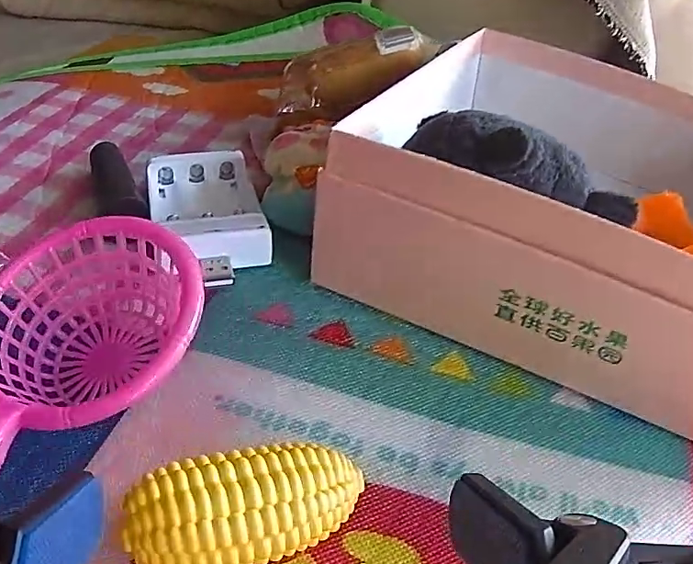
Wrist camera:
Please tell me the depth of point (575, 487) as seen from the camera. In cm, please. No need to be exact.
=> 21 cm.
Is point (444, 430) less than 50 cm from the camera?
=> Yes.
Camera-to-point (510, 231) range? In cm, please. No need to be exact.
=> 22 cm.
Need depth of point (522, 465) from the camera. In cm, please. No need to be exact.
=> 21 cm.
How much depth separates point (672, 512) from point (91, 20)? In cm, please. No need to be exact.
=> 57 cm.
